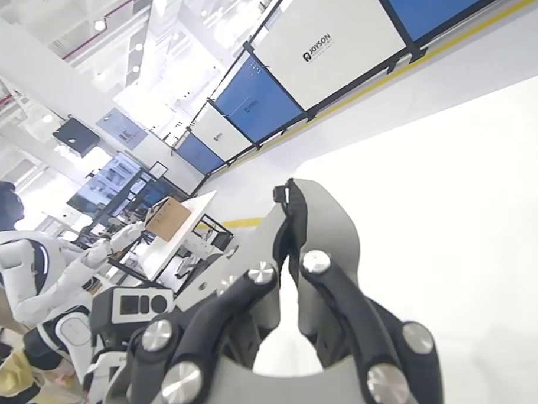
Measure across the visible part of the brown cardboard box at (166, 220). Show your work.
True size ≈ 23.6 cm
Opposite edges: (156, 234), (180, 203)
Apparent size = √((180 − 156)² + (234 − 203)²) = 39 px
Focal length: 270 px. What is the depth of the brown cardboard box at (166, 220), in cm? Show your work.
Depth = focal length × true size / apparent size = 270 × 23.6 / 39 = 163.4 cm
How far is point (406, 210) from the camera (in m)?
0.35
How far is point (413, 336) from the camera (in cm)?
7.0
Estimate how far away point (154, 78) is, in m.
5.02
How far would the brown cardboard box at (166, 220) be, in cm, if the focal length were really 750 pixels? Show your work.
Depth = focal length × true size / apparent size = 750 × 23.6 / 39 = 453.8 cm
